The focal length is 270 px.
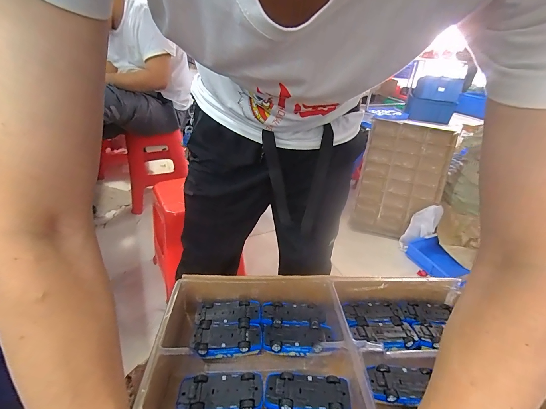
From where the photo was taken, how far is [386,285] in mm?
591

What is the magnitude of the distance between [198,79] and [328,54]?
0.396 metres

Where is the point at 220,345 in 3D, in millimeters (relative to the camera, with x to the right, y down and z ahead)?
(-95, 252, 490)

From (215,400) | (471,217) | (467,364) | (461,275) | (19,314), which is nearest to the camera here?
(19,314)

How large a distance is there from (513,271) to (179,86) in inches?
61.82

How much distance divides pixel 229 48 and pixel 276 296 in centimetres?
49.2

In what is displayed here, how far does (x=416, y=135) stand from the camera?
1.587 metres

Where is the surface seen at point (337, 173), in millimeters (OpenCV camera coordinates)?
(133, -64, 569)

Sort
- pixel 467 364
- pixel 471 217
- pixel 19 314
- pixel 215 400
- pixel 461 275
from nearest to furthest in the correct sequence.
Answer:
pixel 19 314
pixel 467 364
pixel 215 400
pixel 461 275
pixel 471 217

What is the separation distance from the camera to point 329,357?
1.649 ft

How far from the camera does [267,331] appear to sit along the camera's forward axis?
0.526m

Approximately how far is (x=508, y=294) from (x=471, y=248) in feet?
4.937

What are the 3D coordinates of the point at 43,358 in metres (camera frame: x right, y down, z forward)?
(-0.164, 0.110, 0.196)

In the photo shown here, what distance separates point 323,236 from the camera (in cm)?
63.4

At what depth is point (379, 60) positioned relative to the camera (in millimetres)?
241

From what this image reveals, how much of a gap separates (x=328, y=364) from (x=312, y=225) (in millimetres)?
265

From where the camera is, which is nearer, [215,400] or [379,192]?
[215,400]

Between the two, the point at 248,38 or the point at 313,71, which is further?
the point at 313,71

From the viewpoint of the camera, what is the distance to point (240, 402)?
414 mm

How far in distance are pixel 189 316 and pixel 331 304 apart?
0.304 m

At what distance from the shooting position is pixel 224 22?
208 millimetres

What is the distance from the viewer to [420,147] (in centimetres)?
159.5

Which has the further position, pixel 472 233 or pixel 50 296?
pixel 472 233
